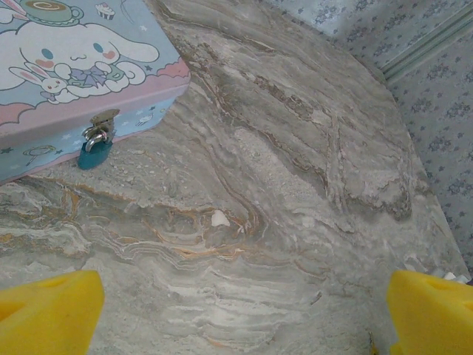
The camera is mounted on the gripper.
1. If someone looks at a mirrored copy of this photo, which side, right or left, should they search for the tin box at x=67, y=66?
right
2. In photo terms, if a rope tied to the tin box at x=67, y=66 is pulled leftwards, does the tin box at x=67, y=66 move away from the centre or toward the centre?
away from the centre
